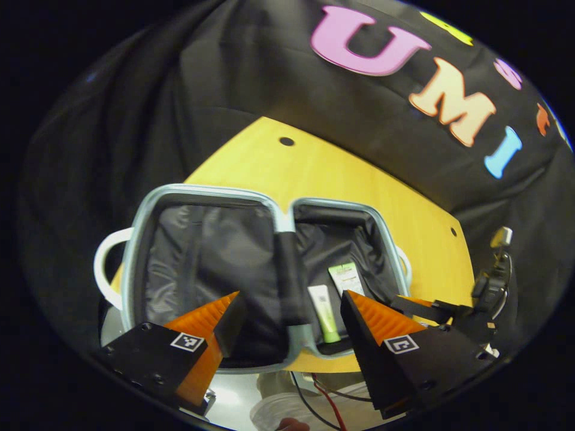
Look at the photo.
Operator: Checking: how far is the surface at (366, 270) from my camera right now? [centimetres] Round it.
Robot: 37 cm
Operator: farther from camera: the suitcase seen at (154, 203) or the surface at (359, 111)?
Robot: the surface at (359, 111)
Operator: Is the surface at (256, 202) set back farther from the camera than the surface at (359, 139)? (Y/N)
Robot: N
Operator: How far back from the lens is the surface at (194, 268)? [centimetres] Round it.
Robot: 24 cm
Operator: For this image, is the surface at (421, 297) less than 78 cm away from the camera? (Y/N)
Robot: Y
